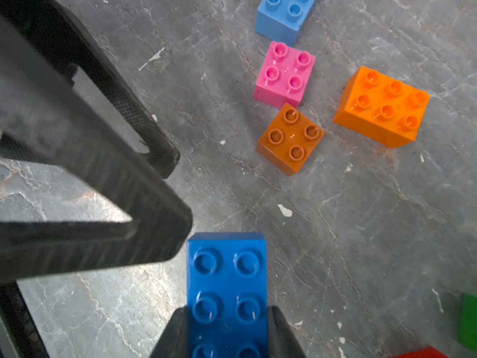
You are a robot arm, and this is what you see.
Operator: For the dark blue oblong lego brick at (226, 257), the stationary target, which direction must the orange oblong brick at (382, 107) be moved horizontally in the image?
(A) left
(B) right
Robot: A
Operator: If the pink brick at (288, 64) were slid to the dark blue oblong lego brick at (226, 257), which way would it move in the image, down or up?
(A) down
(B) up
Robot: A
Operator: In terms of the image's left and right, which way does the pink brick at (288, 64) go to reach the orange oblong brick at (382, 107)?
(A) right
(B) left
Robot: A
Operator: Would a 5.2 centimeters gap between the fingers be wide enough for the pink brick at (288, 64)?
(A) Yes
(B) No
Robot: A
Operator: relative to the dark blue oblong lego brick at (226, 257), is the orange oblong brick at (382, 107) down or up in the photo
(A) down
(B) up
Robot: B
